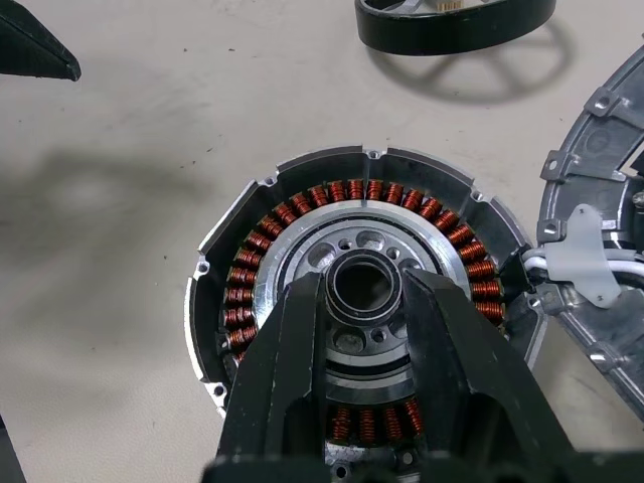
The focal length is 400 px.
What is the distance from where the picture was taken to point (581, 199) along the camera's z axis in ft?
0.321

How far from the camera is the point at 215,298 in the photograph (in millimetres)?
111

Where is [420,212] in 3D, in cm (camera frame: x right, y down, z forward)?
(3.1, -1.0, 12.1)

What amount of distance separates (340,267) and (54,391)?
0.101 metres

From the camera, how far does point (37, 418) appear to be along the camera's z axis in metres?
0.122

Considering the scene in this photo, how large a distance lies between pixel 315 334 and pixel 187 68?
0.548 ft

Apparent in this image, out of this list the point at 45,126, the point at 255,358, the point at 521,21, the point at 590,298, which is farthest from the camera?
the point at 45,126

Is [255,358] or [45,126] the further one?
[45,126]

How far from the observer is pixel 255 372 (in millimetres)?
65

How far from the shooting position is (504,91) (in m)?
0.168

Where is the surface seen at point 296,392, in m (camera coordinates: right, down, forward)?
(-0.004, 0.023, 0.060)

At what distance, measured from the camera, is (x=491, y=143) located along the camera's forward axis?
15.7cm

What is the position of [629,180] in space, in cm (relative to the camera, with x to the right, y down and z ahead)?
(7.1, -1.5, 9.0)

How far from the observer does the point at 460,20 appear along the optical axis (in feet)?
0.445

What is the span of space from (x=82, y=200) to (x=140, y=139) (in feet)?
0.117

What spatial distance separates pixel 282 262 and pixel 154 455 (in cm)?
6.8

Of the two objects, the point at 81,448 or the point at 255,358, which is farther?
the point at 81,448

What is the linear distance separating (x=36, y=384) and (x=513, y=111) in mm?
203

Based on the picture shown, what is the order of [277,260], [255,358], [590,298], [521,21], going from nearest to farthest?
[255,358], [590,298], [277,260], [521,21]

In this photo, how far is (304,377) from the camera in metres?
0.063

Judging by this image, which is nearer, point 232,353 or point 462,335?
point 462,335

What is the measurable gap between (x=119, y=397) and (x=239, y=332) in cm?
5.1

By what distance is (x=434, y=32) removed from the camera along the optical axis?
140mm
